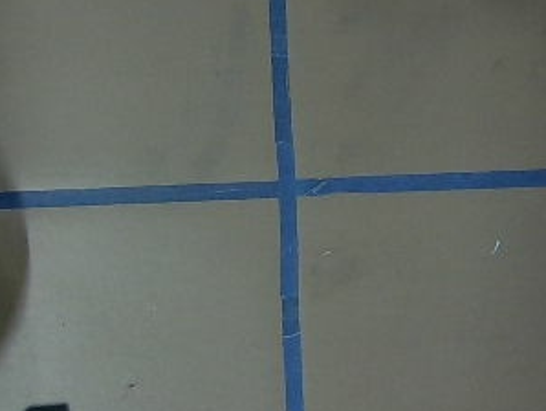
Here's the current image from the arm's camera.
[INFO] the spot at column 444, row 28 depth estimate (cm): 48.5
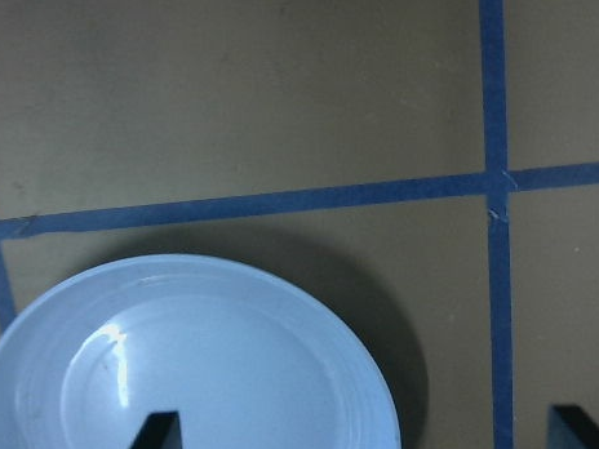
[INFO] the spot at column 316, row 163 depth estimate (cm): 26.8
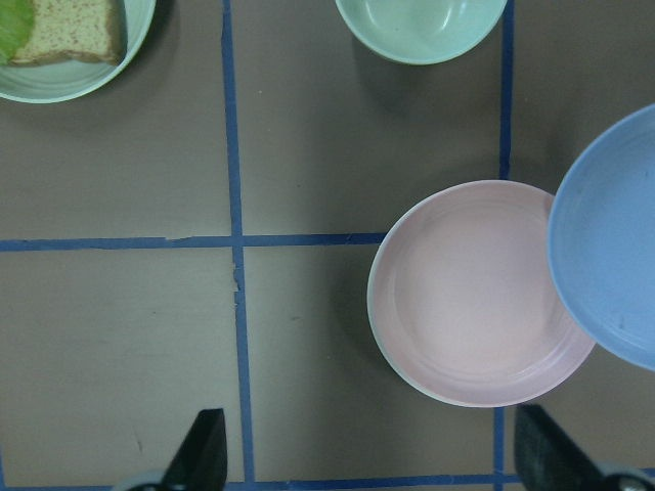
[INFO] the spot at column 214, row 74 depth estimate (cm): 41.5
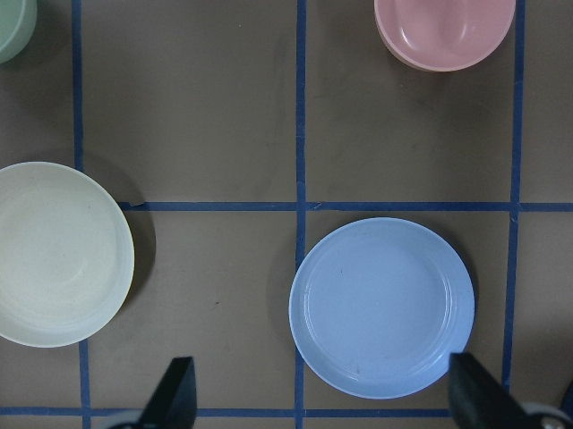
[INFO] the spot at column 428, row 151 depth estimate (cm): 46.2
